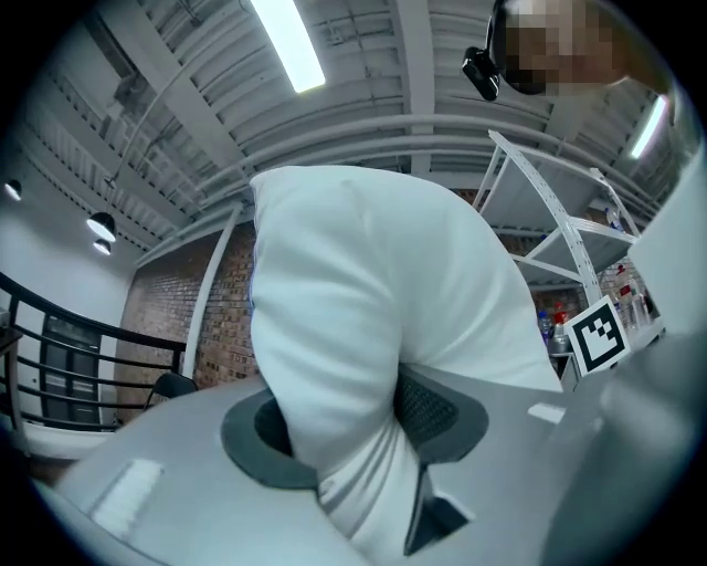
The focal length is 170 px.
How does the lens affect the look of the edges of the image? The wide fisheye lens bends straight lines and leaves the corners dark.
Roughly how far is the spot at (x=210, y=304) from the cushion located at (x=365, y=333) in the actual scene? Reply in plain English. The distance is about 1895 millimetres.
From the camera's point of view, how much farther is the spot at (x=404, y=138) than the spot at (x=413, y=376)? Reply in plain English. 964 millimetres more distance.
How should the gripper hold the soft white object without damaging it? Pinch the fabric firmly but gently.
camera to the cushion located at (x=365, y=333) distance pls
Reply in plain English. 78 millimetres from the camera.
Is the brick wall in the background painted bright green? No, it's brownish.
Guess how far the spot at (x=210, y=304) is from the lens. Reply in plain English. About 1334 millimetres.
